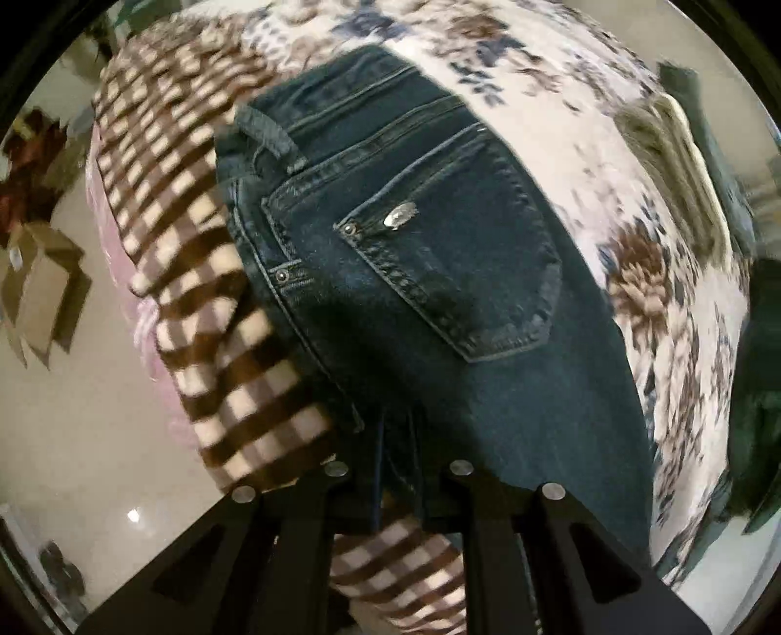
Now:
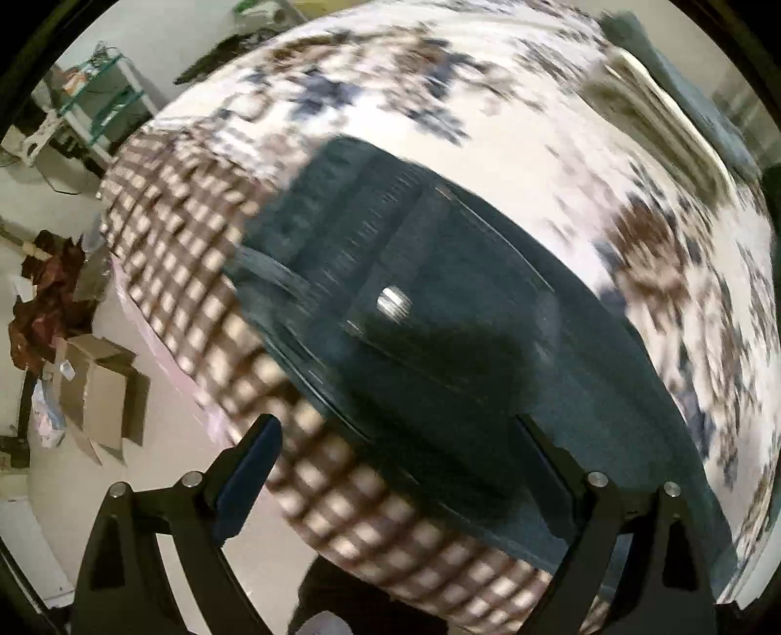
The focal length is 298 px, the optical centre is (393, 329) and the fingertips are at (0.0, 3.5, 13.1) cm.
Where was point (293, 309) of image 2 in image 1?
[282, 190]
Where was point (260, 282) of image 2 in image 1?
[252, 154]
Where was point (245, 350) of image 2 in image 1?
[204, 233]
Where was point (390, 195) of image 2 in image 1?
[424, 109]
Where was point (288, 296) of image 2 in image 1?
[280, 172]
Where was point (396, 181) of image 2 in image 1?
[434, 100]
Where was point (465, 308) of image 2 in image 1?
[472, 248]
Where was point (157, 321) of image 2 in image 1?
[116, 193]
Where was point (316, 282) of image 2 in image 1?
[316, 164]
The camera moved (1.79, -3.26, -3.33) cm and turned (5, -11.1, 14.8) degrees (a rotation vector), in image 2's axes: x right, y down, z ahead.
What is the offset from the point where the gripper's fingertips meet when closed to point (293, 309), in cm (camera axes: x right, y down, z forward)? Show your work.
Match in image 1: (282, 190)
Lens distortion: too large to triangulate
Depth: about 17.9 cm
Right of the camera: about -6.2 cm
Down from the camera: about -1.2 cm
From the fingertips = (right, down, depth) - fingertips = (-6.2, -1.2, 17.9) - (0.0, 3.5, 13.1) = (-6.2, -4.7, 4.8) cm
Between the fingers? no
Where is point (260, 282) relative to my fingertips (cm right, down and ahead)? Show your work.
Match in image 1: (252, 154)
Lens distortion: too large to triangulate
Depth: about 18.1 cm
Right of the camera: about -8.7 cm
Down from the camera: about -3.1 cm
From the fingertips = (right, down, depth) - fingertips = (-8.7, -3.1, 18.1) - (0.0, 3.5, 13.1) = (-8.7, -6.6, 5.0) cm
Between the fingers? no
